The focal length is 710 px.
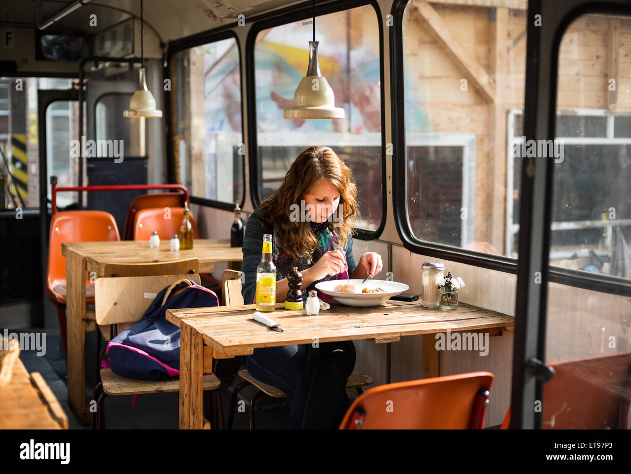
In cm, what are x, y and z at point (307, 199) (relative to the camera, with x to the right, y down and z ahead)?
(-4, -16, 303)

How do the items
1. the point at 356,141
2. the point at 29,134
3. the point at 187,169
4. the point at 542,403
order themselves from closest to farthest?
the point at 542,403
the point at 356,141
the point at 187,169
the point at 29,134

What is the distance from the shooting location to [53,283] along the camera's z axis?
502cm

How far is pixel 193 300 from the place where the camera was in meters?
3.22

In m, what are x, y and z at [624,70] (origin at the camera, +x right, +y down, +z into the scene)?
(0.94, -0.50, 2.14)

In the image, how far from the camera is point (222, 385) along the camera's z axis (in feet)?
15.0

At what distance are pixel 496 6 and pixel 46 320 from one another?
4671 mm

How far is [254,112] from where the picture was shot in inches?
211

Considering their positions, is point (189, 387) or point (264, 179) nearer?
point (189, 387)

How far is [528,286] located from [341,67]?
3.50 m

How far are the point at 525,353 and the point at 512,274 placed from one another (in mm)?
1489

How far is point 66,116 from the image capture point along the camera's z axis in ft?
29.4

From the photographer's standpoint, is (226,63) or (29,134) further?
(29,134)

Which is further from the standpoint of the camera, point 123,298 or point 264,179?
point 264,179

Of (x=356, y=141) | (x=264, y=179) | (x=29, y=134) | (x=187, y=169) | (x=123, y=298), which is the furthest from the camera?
(x=29, y=134)

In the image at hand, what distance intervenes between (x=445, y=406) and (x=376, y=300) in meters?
1.00

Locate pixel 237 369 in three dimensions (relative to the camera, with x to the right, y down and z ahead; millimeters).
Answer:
(-512, 876, 4669)

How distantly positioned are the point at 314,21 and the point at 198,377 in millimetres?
1552

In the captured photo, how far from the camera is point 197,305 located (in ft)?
10.5

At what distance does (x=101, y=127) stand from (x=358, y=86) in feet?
9.95

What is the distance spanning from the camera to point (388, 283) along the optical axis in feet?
10.1

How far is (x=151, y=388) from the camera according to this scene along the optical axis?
9.45 feet

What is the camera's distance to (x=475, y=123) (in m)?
3.84
